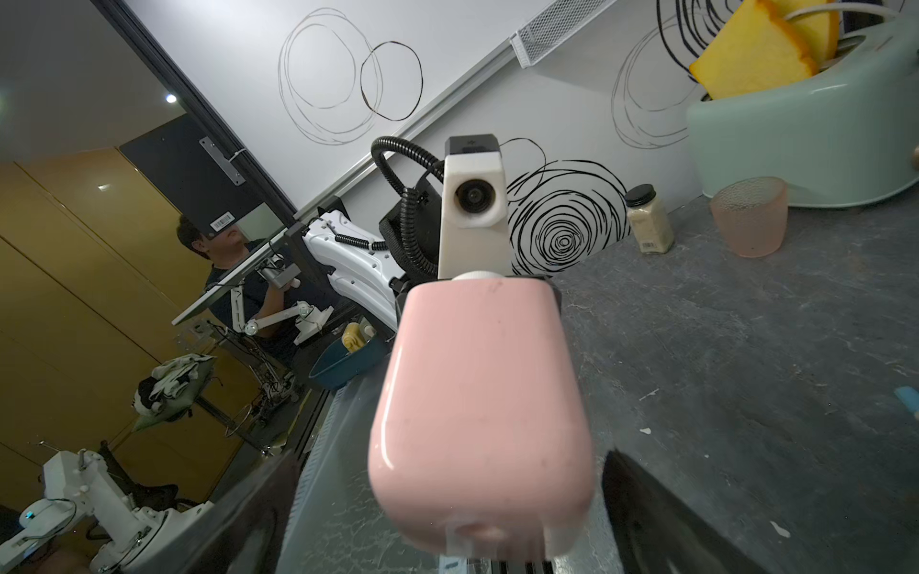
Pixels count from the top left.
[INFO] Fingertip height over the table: 291 mm
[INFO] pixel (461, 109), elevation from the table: 354 mm
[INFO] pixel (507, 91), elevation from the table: 330 mm
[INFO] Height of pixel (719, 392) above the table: 0 mm
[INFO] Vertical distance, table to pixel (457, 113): 353 mm
